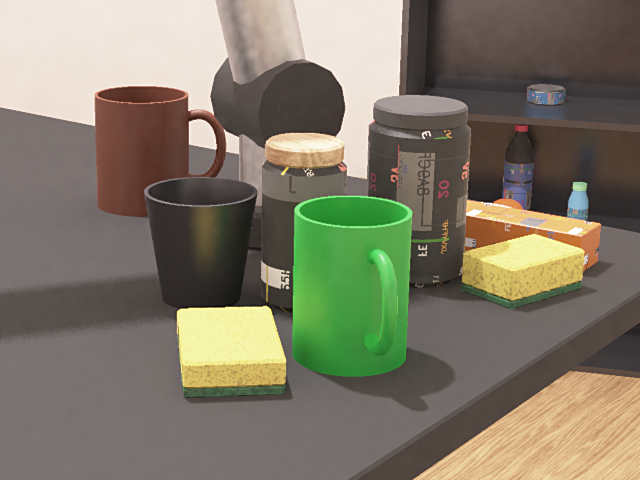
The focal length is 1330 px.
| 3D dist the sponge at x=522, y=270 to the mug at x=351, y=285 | 20.5 centimetres |
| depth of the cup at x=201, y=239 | 100.2 centimetres |
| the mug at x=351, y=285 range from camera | 89.2 centimetres |
